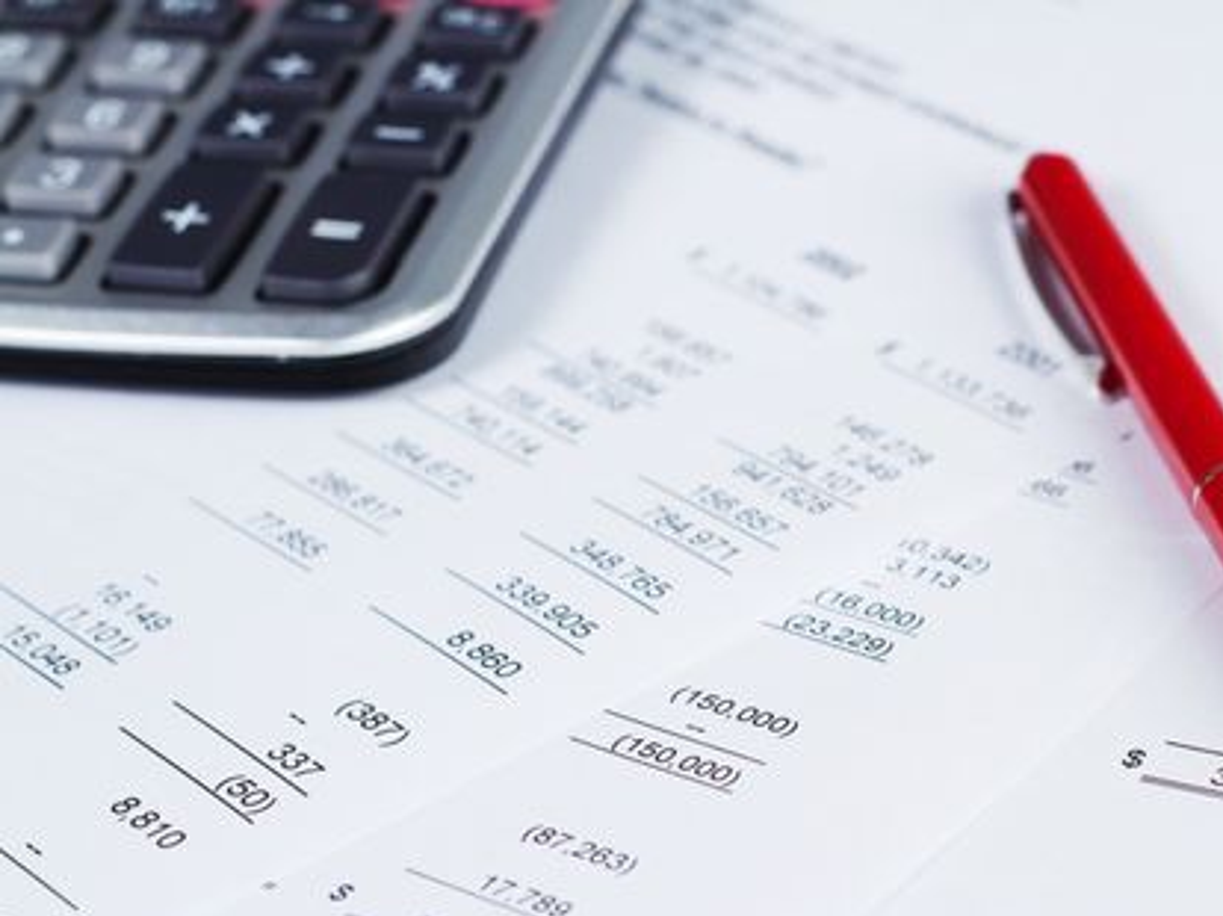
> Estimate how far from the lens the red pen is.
19.5 in.
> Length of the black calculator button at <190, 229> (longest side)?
1.2 in.
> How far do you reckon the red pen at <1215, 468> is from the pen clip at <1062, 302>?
2.2 in.
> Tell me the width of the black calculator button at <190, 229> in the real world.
0.6 in.
